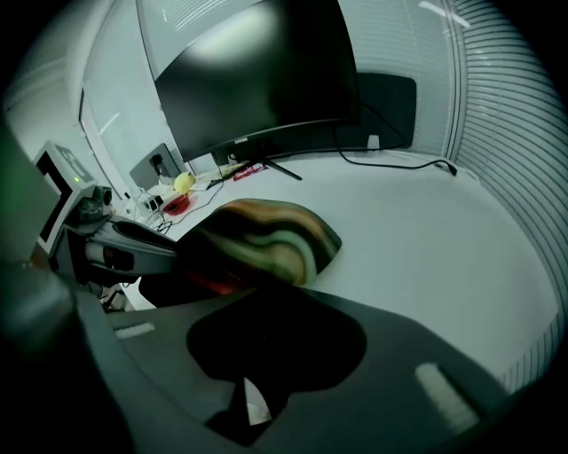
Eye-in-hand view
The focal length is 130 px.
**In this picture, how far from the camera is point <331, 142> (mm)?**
I'd estimate 390 millimeters.

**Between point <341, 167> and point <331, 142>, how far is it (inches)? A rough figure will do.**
Approximately 6 inches.

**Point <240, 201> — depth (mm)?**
Somewhere near 207 millimeters.

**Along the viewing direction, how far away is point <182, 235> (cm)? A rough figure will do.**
That's 25 centimeters.

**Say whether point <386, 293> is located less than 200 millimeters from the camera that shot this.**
yep

